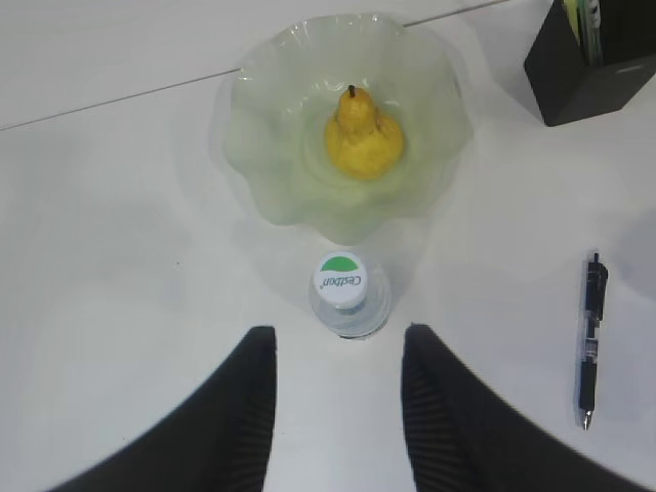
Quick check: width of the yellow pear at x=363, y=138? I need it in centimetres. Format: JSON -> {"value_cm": 7.1}
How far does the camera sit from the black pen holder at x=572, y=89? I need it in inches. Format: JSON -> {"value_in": 16.6}
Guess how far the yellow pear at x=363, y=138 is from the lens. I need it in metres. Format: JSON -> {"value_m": 0.430}
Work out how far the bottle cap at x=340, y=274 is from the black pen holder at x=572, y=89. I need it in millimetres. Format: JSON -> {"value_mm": 274}
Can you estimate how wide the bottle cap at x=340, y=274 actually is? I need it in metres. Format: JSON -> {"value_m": 0.031}
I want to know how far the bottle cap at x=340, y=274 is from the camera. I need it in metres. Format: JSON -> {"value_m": 0.291}
